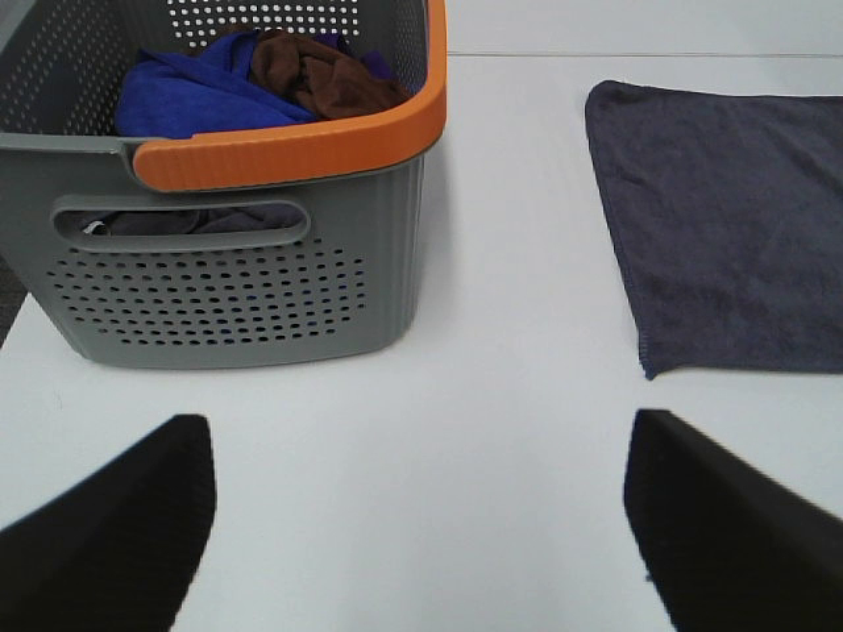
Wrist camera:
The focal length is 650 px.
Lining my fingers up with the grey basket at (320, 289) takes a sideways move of 2.1 inches left.
